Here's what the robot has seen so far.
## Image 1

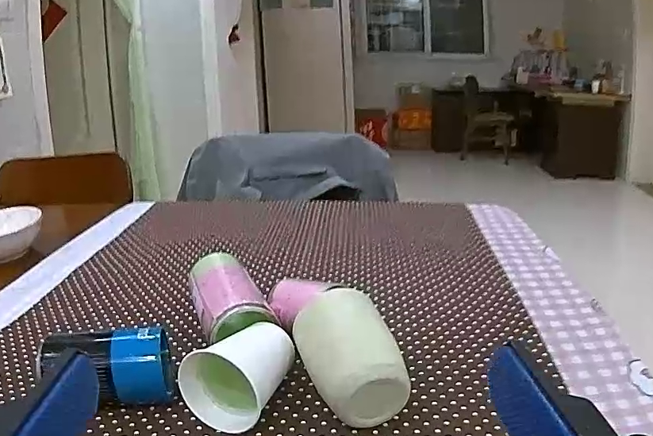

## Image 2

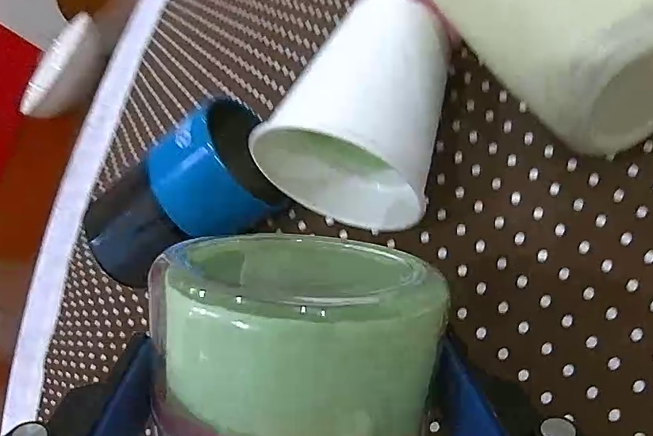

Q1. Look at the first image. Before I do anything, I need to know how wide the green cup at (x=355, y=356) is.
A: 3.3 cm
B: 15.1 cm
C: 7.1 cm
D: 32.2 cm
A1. C

